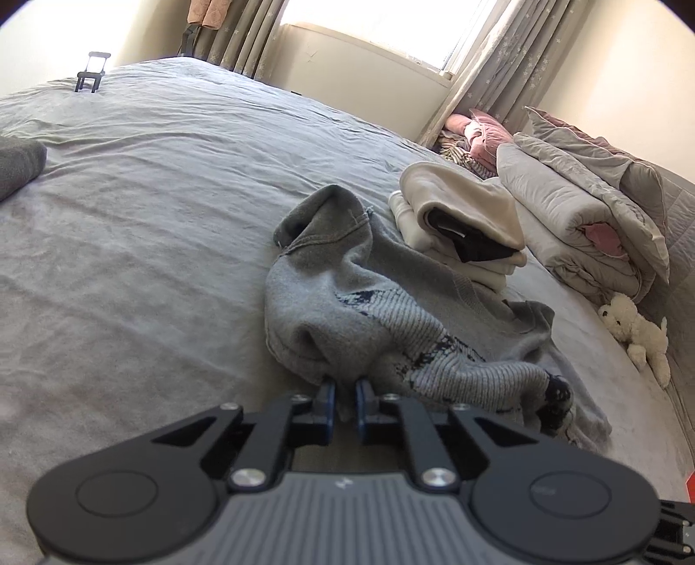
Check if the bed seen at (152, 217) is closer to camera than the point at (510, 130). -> yep
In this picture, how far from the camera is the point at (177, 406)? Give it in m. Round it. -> 0.15 m
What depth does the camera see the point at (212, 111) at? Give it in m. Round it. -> 0.58 m
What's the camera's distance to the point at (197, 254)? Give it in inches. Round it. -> 10 in
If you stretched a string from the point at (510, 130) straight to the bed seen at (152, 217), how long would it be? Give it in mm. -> 2627 mm
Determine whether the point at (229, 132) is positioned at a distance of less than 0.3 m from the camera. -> nope
